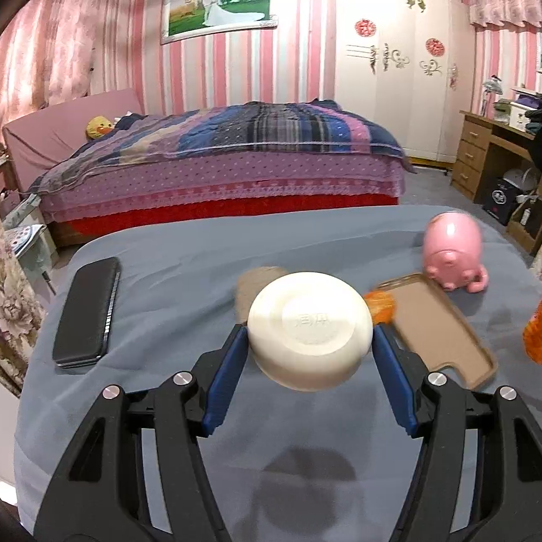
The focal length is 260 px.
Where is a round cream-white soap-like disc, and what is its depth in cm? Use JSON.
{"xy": [309, 329], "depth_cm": 10.7}
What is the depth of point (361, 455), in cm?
14.0
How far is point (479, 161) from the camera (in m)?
1.611
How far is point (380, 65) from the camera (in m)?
1.772
